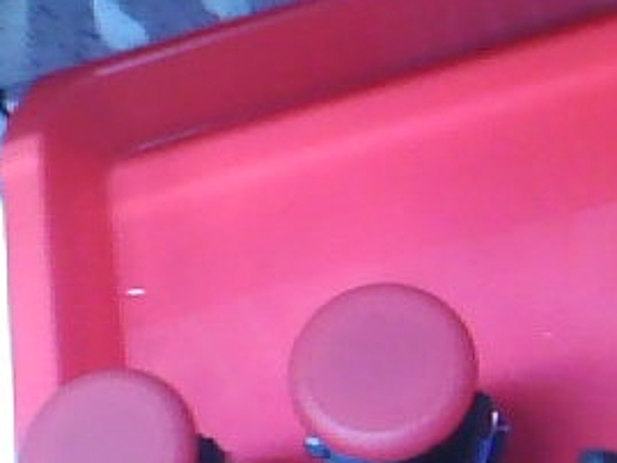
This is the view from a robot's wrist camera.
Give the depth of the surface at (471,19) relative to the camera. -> The surface at (471,19) sits about 34.2 cm away.
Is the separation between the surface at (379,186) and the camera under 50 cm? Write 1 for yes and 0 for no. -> 1
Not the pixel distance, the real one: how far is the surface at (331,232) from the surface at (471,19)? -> approx 7.7 cm
